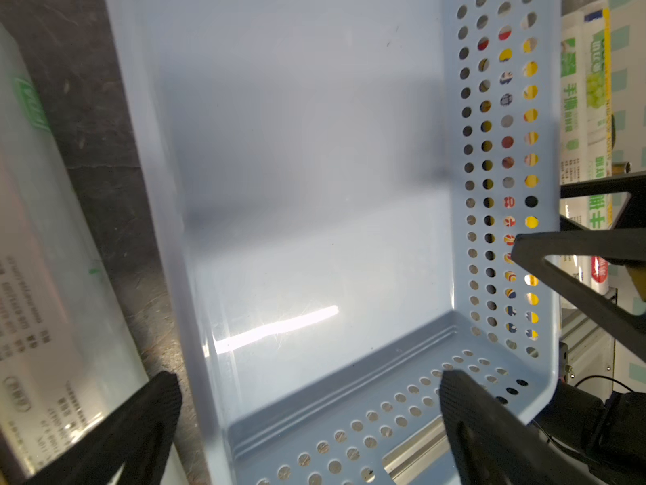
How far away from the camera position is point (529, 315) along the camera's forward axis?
237 millimetres

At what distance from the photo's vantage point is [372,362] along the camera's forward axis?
9.46 inches

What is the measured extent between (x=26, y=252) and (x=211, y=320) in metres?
0.09

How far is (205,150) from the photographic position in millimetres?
154

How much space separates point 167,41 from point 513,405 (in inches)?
12.85

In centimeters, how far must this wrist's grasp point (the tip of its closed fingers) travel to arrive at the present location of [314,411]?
13.7

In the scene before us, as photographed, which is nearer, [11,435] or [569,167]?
[11,435]

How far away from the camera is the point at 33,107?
0.322 feet

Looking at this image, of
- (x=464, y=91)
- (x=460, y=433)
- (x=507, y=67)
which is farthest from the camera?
(x=464, y=91)

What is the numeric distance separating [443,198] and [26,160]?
284 mm

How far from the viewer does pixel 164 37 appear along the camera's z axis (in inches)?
5.42

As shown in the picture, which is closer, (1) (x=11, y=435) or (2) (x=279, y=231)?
(1) (x=11, y=435)

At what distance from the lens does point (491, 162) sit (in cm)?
23.9

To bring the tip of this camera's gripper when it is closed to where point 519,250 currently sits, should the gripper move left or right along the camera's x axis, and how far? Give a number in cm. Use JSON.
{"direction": "right", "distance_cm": 12.4}

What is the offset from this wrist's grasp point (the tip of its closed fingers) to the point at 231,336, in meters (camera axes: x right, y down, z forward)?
(-0.053, 0.009, 0.079)

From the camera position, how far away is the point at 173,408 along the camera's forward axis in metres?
0.09

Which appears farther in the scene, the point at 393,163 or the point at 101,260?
the point at 393,163

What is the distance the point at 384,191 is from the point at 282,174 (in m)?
0.09

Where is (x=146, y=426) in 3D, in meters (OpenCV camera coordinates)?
(-0.052, 0.050, 0.077)

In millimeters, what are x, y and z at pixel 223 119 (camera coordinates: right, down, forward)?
(-60, -69, 158)

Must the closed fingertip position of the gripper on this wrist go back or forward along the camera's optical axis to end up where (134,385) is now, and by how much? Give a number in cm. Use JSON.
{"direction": "forward", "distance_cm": 3.4}

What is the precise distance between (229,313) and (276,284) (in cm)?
3.5

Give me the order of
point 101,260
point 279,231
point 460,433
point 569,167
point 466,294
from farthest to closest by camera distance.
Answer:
1. point 569,167
2. point 466,294
3. point 279,231
4. point 101,260
5. point 460,433

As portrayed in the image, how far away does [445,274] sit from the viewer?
27.9 centimetres

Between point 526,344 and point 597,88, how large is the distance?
286mm

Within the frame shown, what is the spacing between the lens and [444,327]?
0.28 meters

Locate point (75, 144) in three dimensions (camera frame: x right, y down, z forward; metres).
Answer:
(-0.124, -0.046, 0.126)
